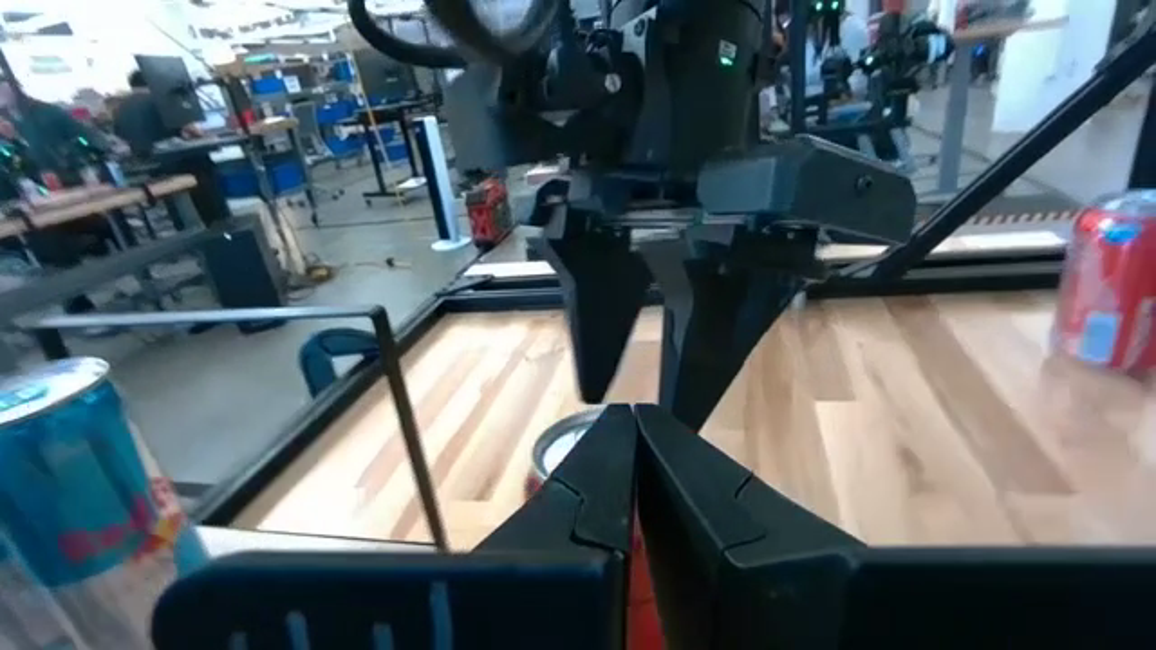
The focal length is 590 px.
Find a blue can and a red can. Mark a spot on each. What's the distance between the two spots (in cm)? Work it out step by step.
Blue can: at (102, 538), depth ≈ 21.8 cm
Red can: at (1102, 331), depth ≈ 42.3 cm
Difference across the image ≈ 56.7 cm
Depth difference = 42.3 - 21.8 = 20.5 cm
Distance = √(difference across the image² + depth difference²) = √(56.7² + 20.5²) = 60.3 cm
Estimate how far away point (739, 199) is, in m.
0.158
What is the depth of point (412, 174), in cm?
539.5
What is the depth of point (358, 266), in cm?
412.2
